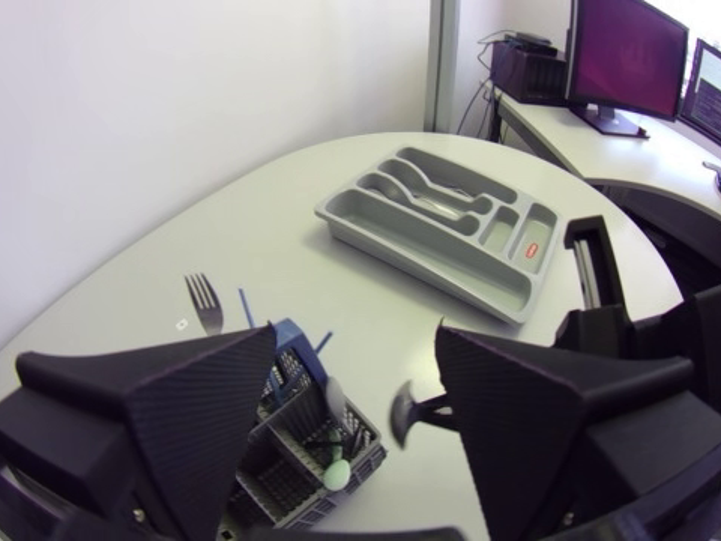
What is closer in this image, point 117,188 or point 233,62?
point 117,188

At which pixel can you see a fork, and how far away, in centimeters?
(202, 301), 27.8 centimeters

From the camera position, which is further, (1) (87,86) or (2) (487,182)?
(2) (487,182)

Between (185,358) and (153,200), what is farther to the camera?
(153,200)

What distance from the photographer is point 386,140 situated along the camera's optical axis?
2.665ft

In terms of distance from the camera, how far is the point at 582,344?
111 mm

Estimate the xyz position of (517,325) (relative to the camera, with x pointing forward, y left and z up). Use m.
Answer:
(0.406, -0.203, -0.074)

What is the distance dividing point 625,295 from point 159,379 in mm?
636

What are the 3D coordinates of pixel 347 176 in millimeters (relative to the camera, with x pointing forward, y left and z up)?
(698, 27, 197)

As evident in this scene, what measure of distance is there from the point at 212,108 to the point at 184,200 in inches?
8.02

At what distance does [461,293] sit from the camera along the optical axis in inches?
17.19

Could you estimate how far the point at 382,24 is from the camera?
795mm

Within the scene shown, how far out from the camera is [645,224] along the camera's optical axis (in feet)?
4.953

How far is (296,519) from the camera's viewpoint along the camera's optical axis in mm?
200

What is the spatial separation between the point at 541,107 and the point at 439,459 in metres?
1.216

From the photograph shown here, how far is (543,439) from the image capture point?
50 millimetres

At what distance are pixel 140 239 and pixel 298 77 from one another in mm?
517

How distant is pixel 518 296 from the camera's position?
462mm

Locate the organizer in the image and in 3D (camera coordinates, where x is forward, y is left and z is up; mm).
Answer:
(412, 269), at (488, -75, 1)
